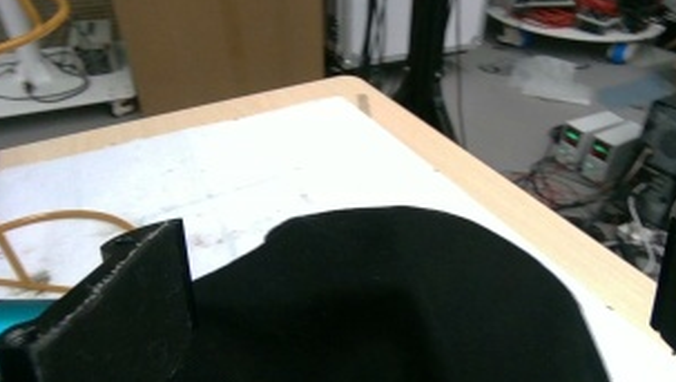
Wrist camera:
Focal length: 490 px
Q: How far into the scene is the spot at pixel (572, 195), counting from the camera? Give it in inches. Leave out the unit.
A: 60.8
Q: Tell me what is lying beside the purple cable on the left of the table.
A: The cable on the left of the table is yellow-orange, not purple.
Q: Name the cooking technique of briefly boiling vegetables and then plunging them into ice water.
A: blanching
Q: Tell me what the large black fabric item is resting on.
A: a white-topped table
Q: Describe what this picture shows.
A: A large black fabric item, possibly a hat, lies on a white-topped table with light wood edges in a cluttered workshop or lab, with dark gripper parts at the edges of the view.
